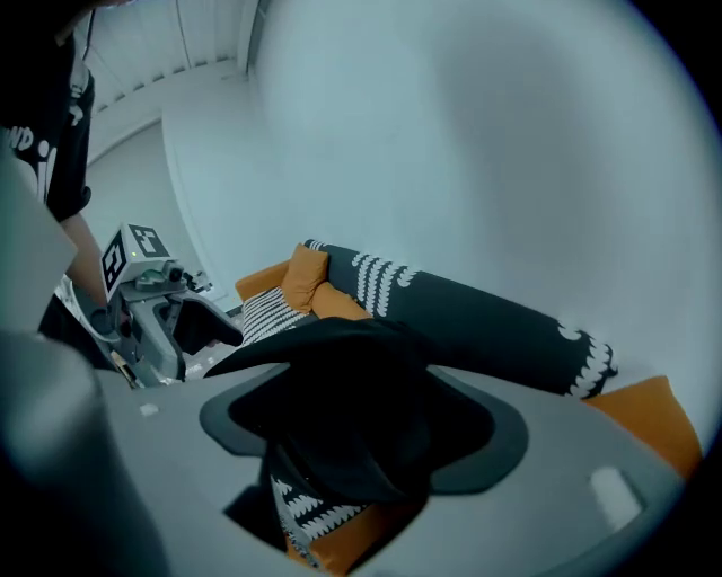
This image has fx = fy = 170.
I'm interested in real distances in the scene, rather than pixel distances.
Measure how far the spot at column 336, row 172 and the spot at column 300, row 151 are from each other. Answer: Close to 47.3 cm.
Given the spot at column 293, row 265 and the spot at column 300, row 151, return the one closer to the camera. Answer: The spot at column 300, row 151 is in front.
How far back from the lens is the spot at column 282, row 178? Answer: 145.0 cm from the camera.
